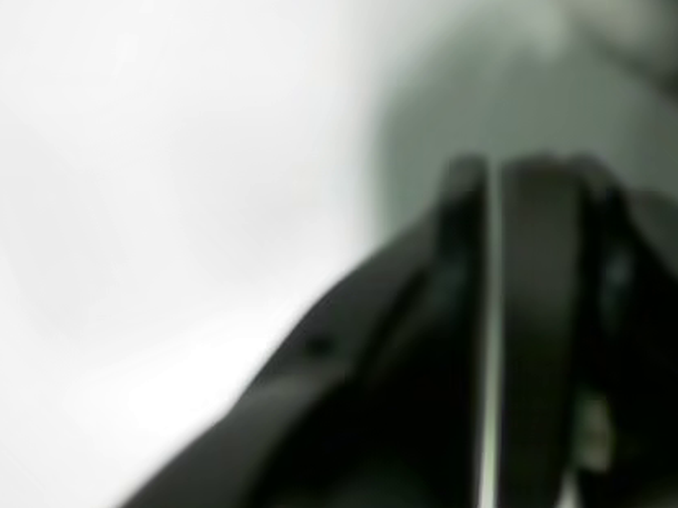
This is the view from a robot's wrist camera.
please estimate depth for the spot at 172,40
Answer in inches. 5.6
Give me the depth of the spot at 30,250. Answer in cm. 15.6
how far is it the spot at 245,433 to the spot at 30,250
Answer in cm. 9.0
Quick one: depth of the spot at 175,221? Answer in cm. 15.0
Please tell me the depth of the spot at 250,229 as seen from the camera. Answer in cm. 14.9
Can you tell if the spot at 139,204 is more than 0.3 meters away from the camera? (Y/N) N
